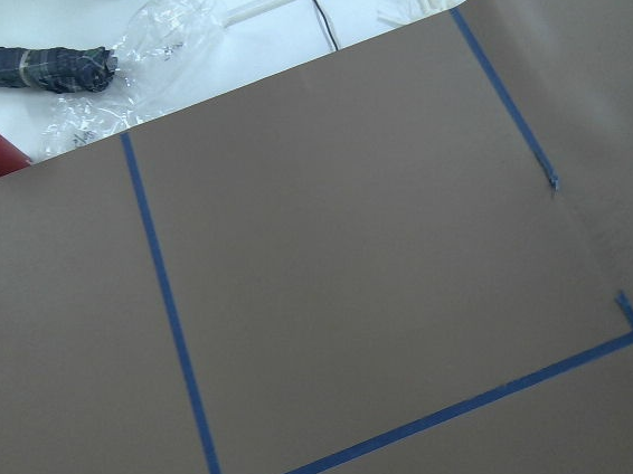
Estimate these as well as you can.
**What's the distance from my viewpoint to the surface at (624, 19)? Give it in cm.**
58.5 centimeters

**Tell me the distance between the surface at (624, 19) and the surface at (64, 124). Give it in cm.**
69.6 centimeters

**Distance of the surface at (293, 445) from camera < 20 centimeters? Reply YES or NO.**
NO

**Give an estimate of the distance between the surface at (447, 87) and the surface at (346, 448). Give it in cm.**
38.8 centimeters

